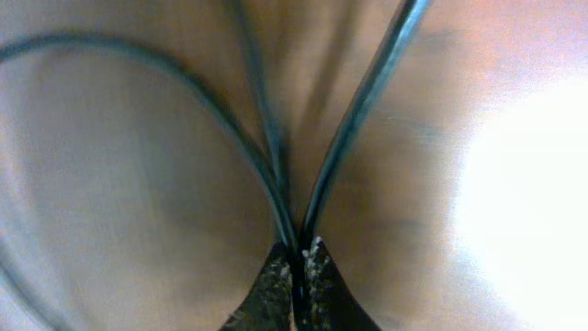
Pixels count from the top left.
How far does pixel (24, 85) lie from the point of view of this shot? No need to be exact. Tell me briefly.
Close to 13 cm.
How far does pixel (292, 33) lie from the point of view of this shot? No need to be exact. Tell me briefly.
Close to 8 cm.
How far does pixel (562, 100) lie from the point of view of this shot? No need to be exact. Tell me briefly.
Close to 7 cm.
